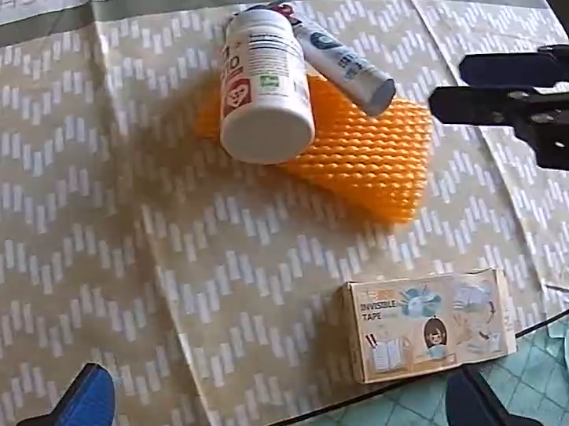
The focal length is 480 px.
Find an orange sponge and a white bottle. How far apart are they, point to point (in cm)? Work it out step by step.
Orange sponge: at (372, 162), depth ≈ 27.7 cm
White bottle: at (267, 115), depth ≈ 22.3 cm
Difference across the image ≈ 6.1 cm
Depth difference = 27.7 - 22.3 = 5.4 cm
Straight-line distance = √(difference across the image² + depth difference²) = √(6.1² + 5.4²) = 8.1 cm
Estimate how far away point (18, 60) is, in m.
0.271
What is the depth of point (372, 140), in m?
0.282
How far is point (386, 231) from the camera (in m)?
0.292
